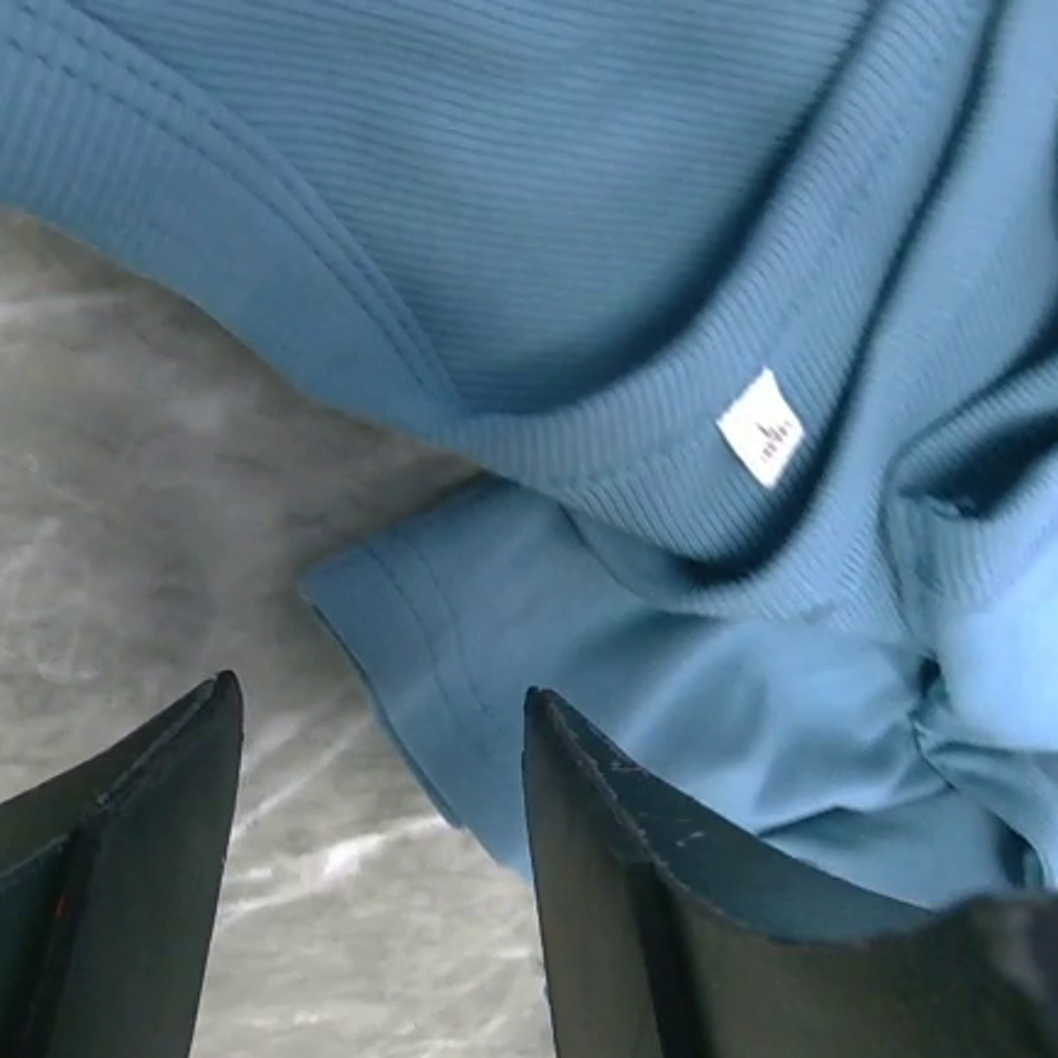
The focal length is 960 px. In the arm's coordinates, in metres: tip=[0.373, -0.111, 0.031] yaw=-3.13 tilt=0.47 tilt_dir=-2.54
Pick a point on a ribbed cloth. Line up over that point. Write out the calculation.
Ribbed cloth: pixel (522, 230)
Where the gripper would land: (363, 673)
Offset right in the picture ≈ 0.026 m
Offset up in the picture ≈ 0.067 m
Picture right, in the arm's axes = (cos(yaw), sin(yaw)) = (cos(-3.13), sin(-3.13)) = (-1.000, -0.012)
Picture up, in the arm's axes = (-sin(yaw), cos(yaw)) = (0.012, -1.000)
Move = offset right × picture right + offset up × picture up = 0.026 × (-1.000, -0.012) + 0.067 × (0.012, -1.000) = (-0.025, -0.067) m
Target = tip + move = (0.373, -0.111) + (-0.025, -0.067) = (0.348, -0.178) m
Distance to move = √((-0.025)² + (-0.067)²) = 0.072 m
Already lined up (within 0.02 m)? 0.072 ≥ 0.02, so no
